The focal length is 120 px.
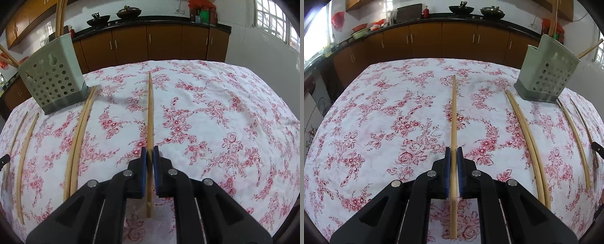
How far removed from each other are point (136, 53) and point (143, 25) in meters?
0.358

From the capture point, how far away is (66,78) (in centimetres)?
16.4

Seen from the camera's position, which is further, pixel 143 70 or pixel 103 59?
pixel 103 59

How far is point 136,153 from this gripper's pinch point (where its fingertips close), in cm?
1.7

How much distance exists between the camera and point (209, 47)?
3.737 feet

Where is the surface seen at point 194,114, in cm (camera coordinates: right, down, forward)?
(7.0, -1.3, 16.8)

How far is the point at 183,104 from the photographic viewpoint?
0.184 metres

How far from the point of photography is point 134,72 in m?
0.273

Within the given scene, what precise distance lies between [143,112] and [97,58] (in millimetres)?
1337

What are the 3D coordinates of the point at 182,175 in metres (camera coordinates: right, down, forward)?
(0.022, 0.036, 0.070)

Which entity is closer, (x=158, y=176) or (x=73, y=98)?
(x=158, y=176)

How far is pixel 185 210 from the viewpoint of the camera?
4.2 centimetres

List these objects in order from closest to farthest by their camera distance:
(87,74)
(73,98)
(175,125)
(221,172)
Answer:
(221,172) → (175,125) → (73,98) → (87,74)

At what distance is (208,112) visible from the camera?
16.8cm

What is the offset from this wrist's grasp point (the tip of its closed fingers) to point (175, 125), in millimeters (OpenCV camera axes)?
(35, -32, 27)

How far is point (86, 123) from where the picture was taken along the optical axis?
169 millimetres

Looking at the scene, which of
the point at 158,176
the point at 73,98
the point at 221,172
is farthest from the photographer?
the point at 73,98

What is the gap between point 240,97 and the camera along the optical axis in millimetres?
195

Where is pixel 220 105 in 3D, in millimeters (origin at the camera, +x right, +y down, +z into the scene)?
(127, -30, 178)

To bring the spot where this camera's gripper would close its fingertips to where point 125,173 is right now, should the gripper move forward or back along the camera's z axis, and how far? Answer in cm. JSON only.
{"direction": "back", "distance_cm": 5.6}

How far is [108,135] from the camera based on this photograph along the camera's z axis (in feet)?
0.497

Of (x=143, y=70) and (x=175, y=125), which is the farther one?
(x=143, y=70)

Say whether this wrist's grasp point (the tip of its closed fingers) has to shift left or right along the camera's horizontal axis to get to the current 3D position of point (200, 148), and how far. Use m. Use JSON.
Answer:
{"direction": "right", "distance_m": 0.061}

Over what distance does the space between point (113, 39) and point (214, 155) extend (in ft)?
4.500

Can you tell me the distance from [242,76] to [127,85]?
379mm

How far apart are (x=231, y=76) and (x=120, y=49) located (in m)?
1.221

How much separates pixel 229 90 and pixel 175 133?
0.596ft
